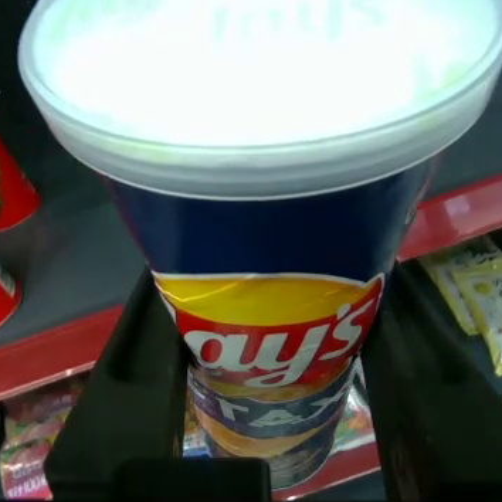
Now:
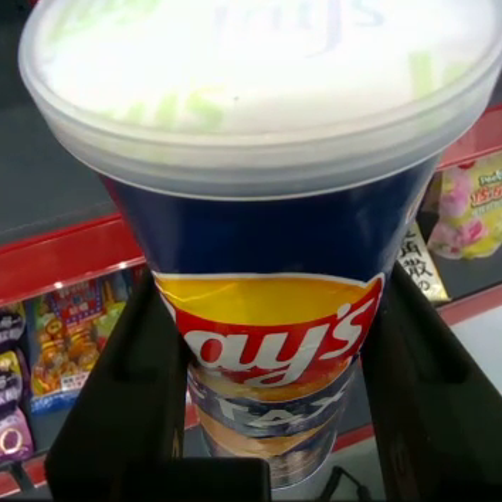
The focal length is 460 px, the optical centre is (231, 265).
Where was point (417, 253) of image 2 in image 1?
out of view
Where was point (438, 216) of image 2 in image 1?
out of view
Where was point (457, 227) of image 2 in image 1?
out of view
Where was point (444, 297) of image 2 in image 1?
out of view
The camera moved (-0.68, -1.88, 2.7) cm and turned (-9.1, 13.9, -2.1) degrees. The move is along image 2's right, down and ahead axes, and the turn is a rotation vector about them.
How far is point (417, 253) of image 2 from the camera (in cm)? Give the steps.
Match in image 1: out of view, so can't triangulate
Depth ≈ 75.0 cm
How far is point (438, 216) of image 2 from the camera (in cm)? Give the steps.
Match in image 1: out of view, so can't triangulate
Depth ≈ 72.7 cm
